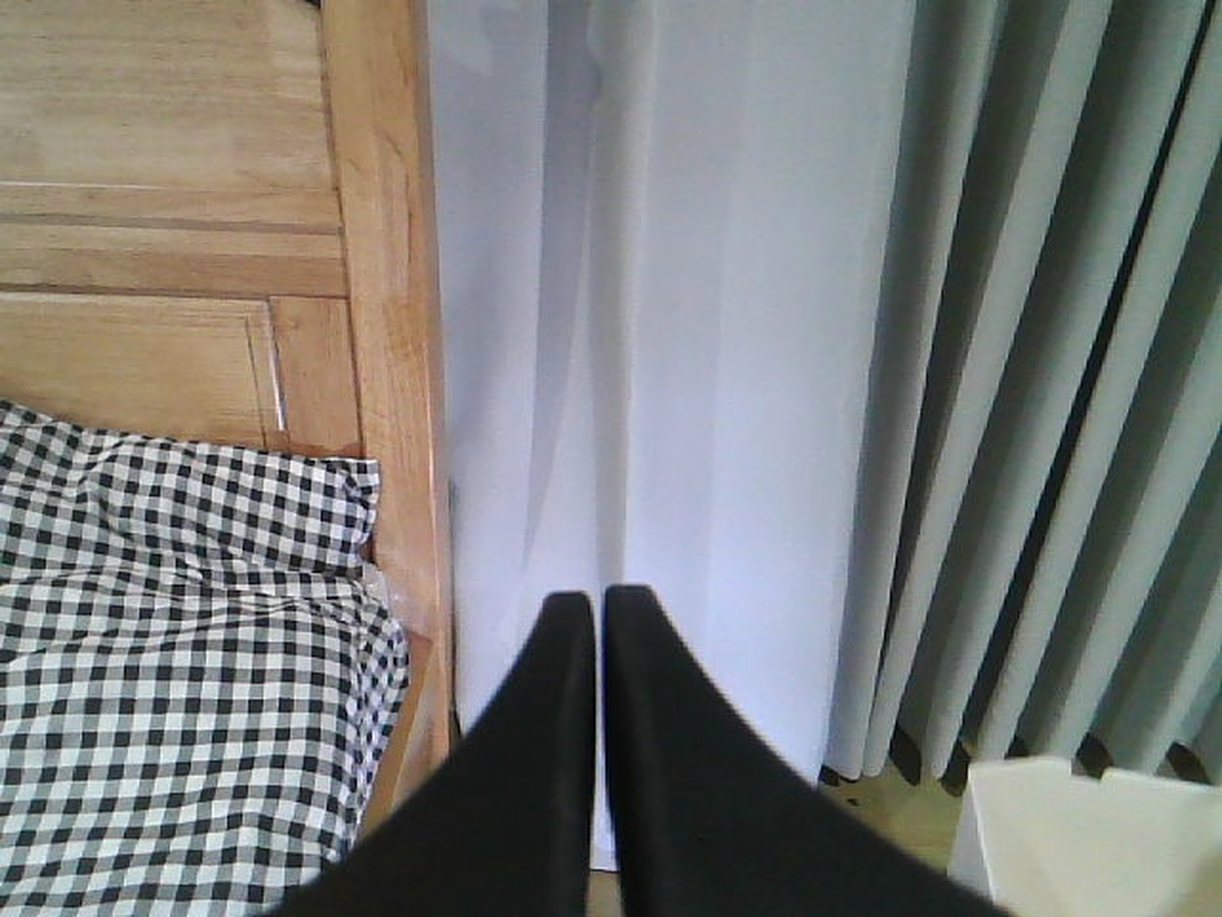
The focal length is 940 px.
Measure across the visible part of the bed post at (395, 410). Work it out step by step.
True size ≈ 6.9 cm
Endpoints: (359, 412), (441, 408)
Size in the image = √((441 − 359)² + (412 − 408)²) = 82 px
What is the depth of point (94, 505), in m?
0.757
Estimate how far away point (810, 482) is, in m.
0.919
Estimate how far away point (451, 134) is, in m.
0.826
